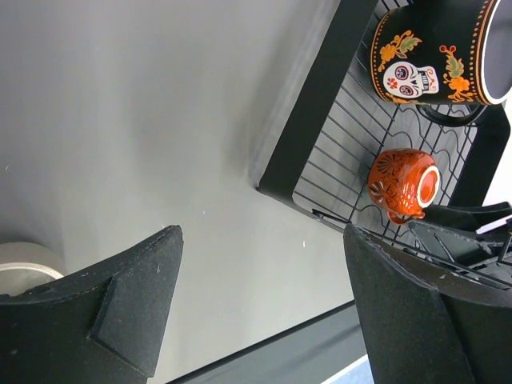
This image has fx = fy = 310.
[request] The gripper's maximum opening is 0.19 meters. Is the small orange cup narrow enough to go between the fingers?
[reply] Yes.
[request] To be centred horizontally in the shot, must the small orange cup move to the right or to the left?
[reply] left
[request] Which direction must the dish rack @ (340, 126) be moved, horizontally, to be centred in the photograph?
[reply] left
